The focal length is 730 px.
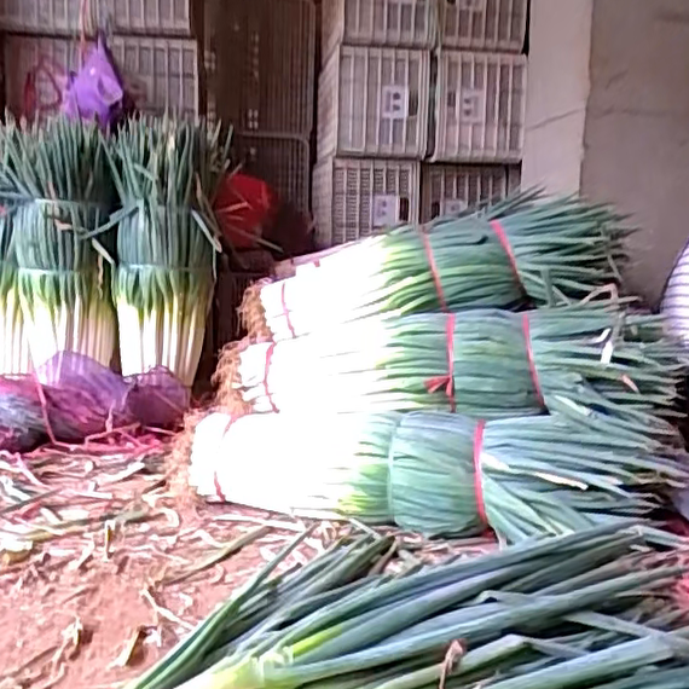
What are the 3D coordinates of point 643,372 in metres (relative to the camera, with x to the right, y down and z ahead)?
(0.529, 0.050, 1.298)

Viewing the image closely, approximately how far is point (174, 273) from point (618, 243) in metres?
1.357

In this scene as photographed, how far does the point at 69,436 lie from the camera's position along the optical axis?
190.2cm

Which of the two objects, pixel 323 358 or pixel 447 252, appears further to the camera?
pixel 447 252

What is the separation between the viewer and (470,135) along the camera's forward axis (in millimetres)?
2471

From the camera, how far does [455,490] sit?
130.1 cm

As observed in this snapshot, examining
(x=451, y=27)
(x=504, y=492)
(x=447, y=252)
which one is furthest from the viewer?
(x=451, y=27)

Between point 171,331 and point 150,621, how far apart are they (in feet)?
5.126

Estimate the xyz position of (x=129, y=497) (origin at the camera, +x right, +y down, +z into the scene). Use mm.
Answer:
(-463, 330, 1586)

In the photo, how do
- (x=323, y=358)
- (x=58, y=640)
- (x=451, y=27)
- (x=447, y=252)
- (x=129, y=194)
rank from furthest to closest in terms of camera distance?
(x=129, y=194) → (x=451, y=27) → (x=447, y=252) → (x=323, y=358) → (x=58, y=640)

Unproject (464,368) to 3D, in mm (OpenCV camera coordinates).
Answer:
(227, 44, 1387)

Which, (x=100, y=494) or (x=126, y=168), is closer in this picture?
(x=100, y=494)

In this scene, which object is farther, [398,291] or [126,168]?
[126,168]

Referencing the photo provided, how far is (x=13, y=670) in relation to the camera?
3.028 feet

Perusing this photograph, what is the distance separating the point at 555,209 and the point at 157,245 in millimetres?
1412

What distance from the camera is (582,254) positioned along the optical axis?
5.310ft

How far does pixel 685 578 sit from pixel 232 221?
6.371ft

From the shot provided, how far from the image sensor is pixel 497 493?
1.275 metres

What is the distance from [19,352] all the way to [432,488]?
179.9 centimetres

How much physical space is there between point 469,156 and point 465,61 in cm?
30.6

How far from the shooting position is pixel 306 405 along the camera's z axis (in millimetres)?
1527

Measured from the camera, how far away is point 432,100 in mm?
2396

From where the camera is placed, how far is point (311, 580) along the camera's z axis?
1.127m
